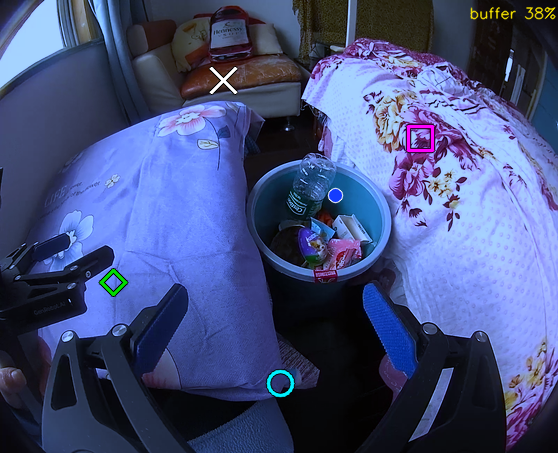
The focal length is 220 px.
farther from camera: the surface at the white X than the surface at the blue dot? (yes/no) Yes
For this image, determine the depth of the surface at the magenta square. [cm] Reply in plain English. The surface at the magenta square has a depth from the camera of 26.1 cm.
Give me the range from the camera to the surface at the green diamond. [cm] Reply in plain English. Along the camera's viewing axis, the surface at the green diamond is 20.8 cm out.
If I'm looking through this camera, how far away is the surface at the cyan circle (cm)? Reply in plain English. The range from the camera to the surface at the cyan circle is 17.2 cm.
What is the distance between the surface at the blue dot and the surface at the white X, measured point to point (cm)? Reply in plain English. The Euclidean distance from the surface at the blue dot to the surface at the white X measures 88.3 cm.
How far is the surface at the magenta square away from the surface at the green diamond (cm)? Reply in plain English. The surface at the green diamond lies at a distance from the surface at the magenta square of about 48.4 cm.
